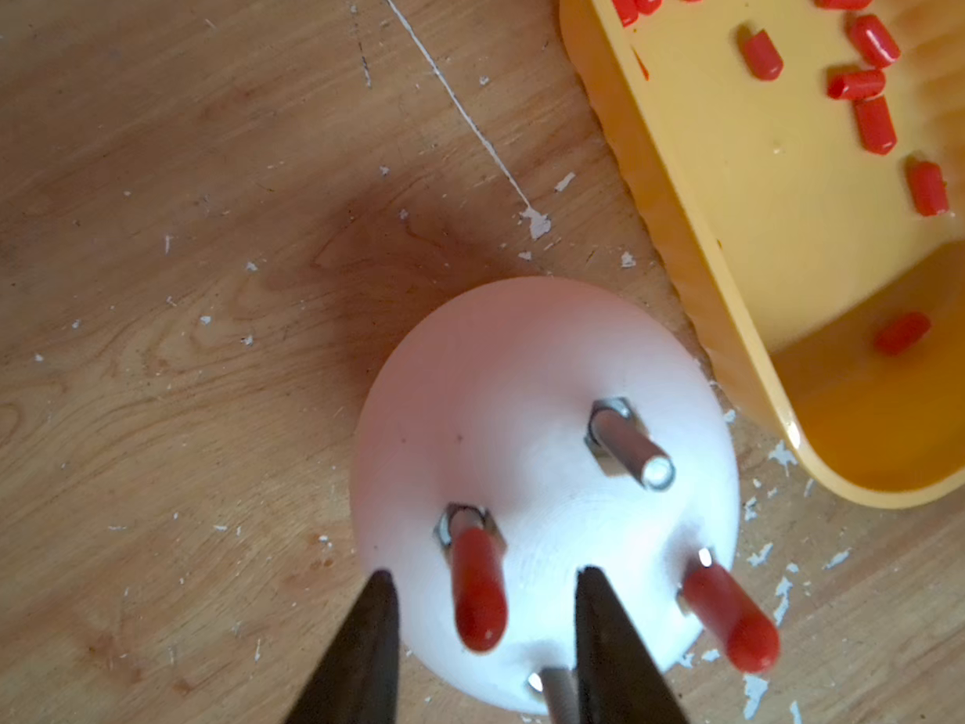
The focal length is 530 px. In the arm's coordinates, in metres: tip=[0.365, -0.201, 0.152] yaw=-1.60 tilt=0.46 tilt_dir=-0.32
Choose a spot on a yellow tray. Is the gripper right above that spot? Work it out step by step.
Yellow tray: pixel (798, 249)
Where the gripper would land: (481, 591)
Error right in the image ≈ 0.165 m
Error up in the image ≈ 0.067 m
Image right, in the arm's axes = (cos(yaw), sin(yaw)) = (cos(-1.60), sin(-1.60)) = (-0.029, -1.000)
Image up, in the arm's axes = (-sin(yaw), cos(yaw)) = (1.000, -0.029)
Move = error right × image right + error up × image up = 0.165 × (-0.029, -1.000) + 0.067 × (1.000, -0.029) = (0.062, -0.167) m
Goal = tip + move = (0.365, -0.201) + (0.062, -0.167) = (0.427, -0.368) m
Length of the move = √(0.062² + (-0.167)²) = 0.178 m
Lined up (within 0.02 m)? 0.178 ≥ 0.02, so no
